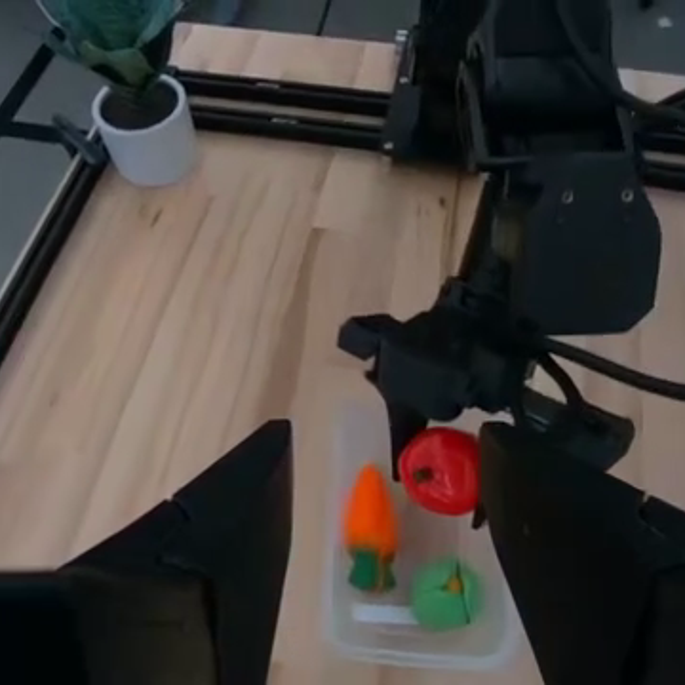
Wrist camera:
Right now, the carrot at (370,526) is 35.5 cm from the gripper tips.
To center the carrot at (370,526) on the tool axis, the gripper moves 1.5 cm right and 21.8 cm down.
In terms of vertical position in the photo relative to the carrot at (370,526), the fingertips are further up.
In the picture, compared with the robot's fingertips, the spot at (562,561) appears lower.
